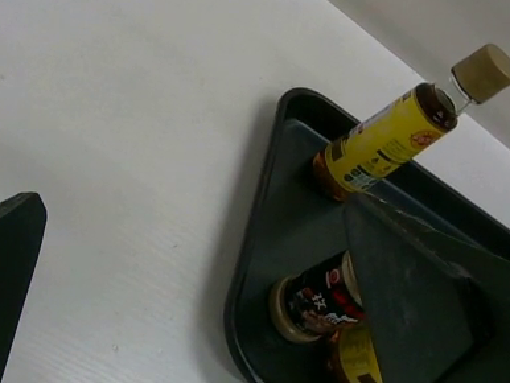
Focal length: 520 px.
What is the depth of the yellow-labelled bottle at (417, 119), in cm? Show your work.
Actual span ≈ 15.0 cm
Edges: (321, 185), (509, 57)
Apparent span = sqrt((509 - 321)^2 + (185 - 57)^2) = 227 px
Distance from the camera = focal length * actual span / apparent span = 520 * 15.0 / 227 = 34.4 cm
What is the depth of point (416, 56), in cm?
60.4
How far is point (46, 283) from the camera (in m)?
0.253
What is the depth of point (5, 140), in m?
0.280
